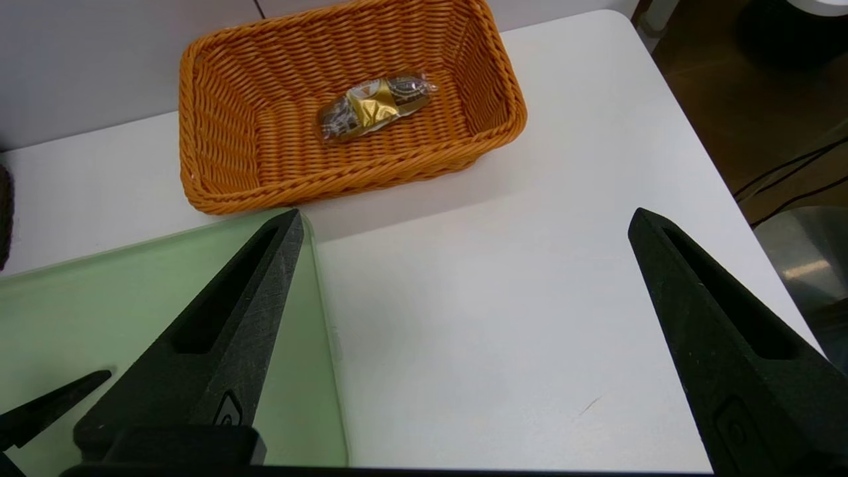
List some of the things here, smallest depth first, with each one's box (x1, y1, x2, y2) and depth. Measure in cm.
1. green plastic tray: [0, 210, 347, 477], 40.5 cm
2. wrapped snack package: [318, 74, 437, 142], 43.9 cm
3. brown wicker basket: [179, 0, 527, 214], 46.3 cm

